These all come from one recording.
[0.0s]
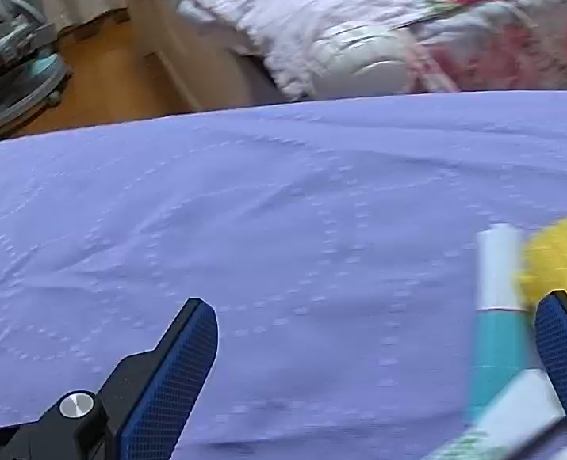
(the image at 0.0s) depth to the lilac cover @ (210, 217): 10.6 in
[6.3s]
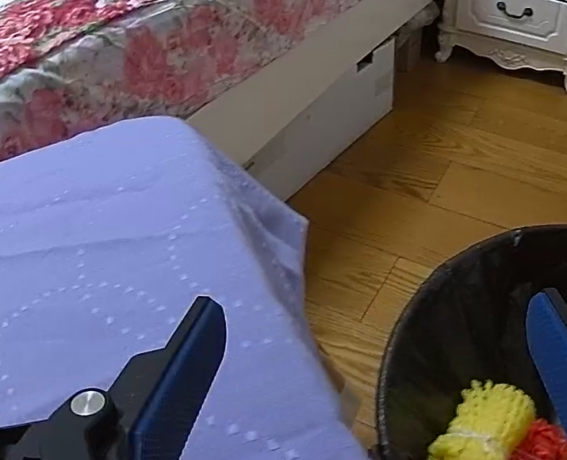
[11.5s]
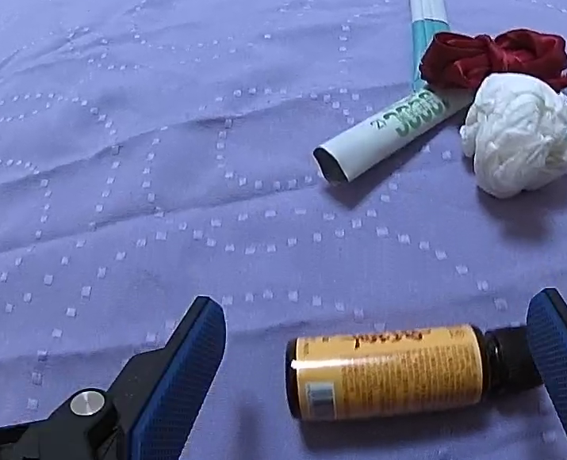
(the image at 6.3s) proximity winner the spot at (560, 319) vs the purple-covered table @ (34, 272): The spot at (560, 319)
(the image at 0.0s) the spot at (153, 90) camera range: 69.7 in
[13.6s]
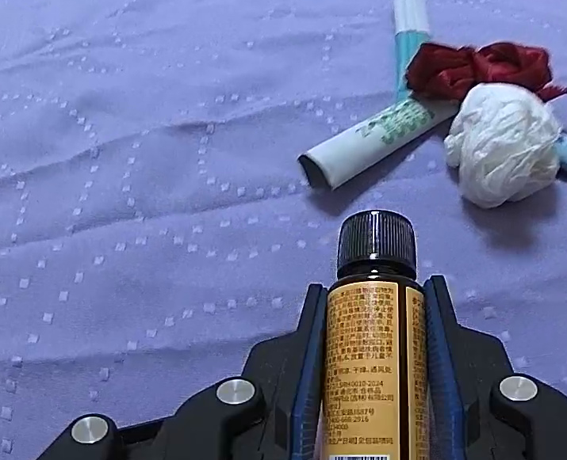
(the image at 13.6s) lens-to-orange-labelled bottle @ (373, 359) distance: 3.9 in
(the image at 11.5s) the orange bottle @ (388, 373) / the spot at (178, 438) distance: 2.3 in
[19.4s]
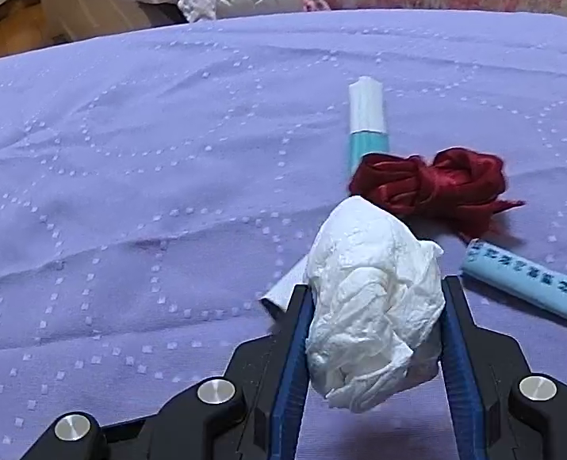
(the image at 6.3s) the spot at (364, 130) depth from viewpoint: 52.5 in
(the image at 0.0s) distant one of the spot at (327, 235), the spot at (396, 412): The spot at (327, 235)
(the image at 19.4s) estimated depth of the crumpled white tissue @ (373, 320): 3.9 in
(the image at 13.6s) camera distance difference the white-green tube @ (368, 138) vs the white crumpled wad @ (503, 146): 1.2 in
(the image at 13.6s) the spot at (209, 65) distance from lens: 9.1 in
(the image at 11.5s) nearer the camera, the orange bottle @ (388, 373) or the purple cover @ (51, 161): The orange bottle
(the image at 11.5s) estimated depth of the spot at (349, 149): 6.7 in
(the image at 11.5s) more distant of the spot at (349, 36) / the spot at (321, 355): The spot at (349, 36)
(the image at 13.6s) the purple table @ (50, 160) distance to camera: 7.8 in
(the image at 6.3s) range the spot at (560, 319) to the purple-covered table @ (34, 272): 9.2 in
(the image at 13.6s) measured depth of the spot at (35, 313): 6.0 in
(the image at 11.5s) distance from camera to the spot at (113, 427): 3.2 in
